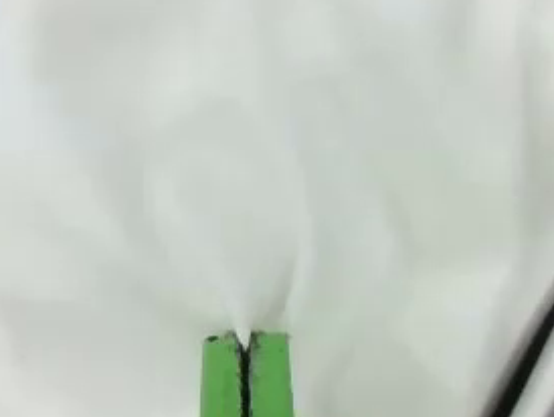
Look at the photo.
The scene depth at point (364, 276) is 16.8 cm.
Taking depth into account, point (364, 276) and point (528, 239) are 4.2 cm apart.
The estimated depth of point (332, 47) from the camera is 15.8 cm.
The distance from the camera to point (528, 239) is 17.2 cm.
Of point (508, 377) and point (427, 15), the lower depth value goes to point (427, 15).
Relative to the camera, point (312, 282) sits at a depth of 16.5 cm.
From the viewpoint of this photo, point (482, 114) is 16.2 cm away.
